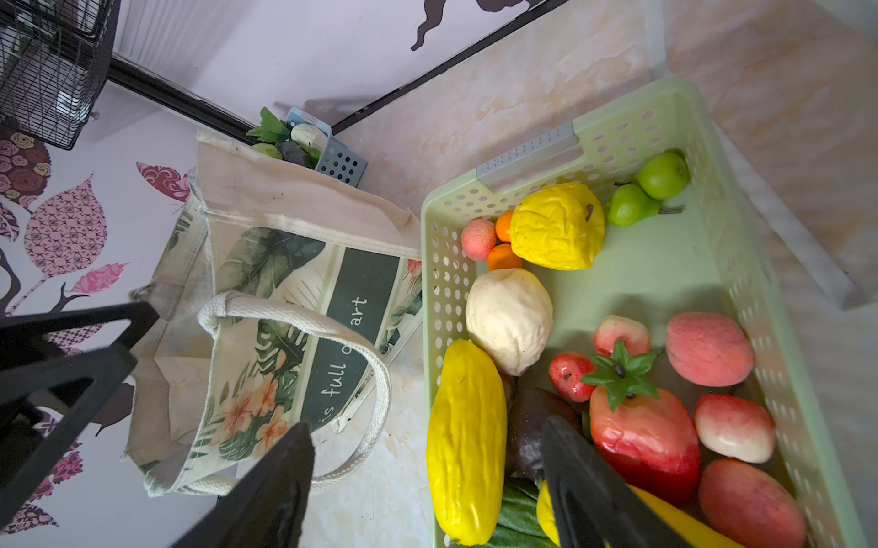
* **pre-approach TCP alignment for the long yellow fruit near [465, 437]:** 2.8 cm right, then 10.5 cm down.
* **end effector to the long yellow fruit near [465, 437] axial:** 7.2 cm.
